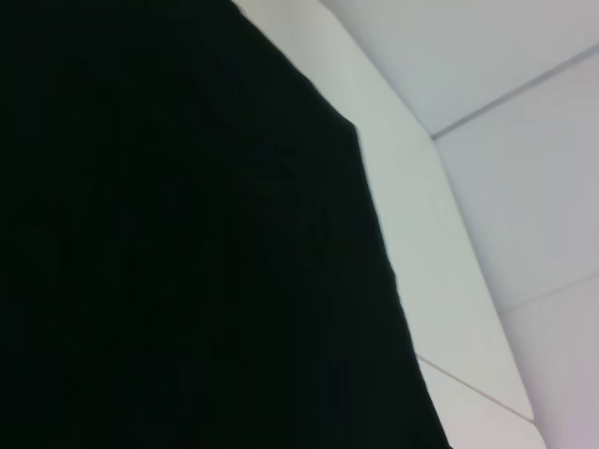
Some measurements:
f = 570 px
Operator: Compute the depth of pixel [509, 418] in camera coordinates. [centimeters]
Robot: approximately 67.9cm
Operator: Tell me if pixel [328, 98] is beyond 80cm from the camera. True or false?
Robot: false
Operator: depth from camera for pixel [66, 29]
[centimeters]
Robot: approximately 31.4cm
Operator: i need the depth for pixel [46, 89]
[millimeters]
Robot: approximately 282mm
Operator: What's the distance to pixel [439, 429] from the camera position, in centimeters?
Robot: approximately 48.3cm
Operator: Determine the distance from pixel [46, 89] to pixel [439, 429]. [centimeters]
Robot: approximately 39.5cm
